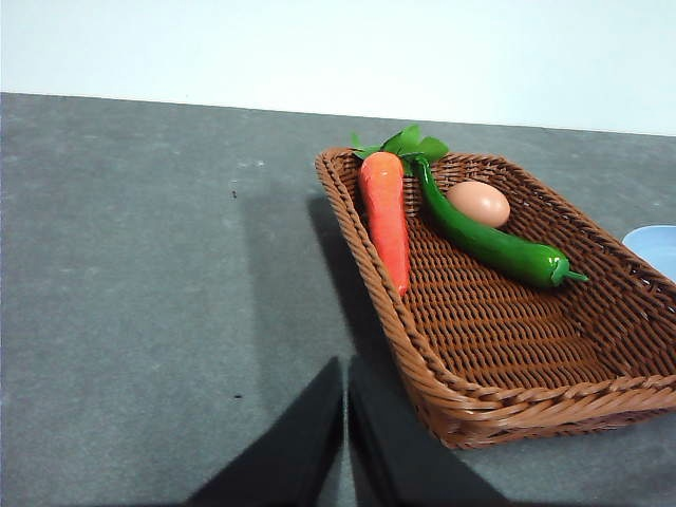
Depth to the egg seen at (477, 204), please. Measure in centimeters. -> I'd say 41.7 cm.
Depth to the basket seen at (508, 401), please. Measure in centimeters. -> I'd say 19.9 cm.
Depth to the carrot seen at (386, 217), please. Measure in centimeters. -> I'd say 36.2 cm.
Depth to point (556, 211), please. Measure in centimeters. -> I'd say 39.0 cm.
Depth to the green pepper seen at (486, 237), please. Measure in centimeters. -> I'd say 38.3 cm.
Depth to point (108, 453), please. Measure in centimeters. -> I'd say 22.5 cm.
